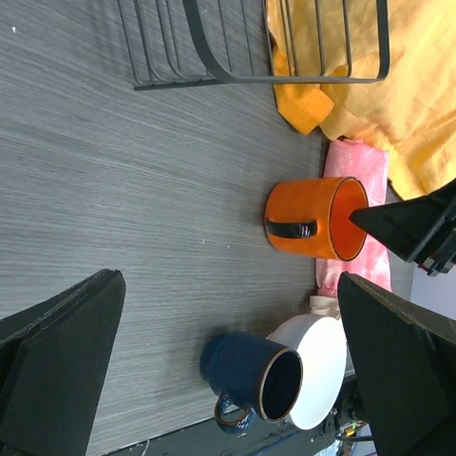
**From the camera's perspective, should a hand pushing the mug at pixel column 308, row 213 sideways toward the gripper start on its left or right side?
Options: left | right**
right

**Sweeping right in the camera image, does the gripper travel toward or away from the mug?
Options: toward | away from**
toward

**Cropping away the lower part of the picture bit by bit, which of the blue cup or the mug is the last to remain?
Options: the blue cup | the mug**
the mug

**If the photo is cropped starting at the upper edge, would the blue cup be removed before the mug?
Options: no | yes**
no

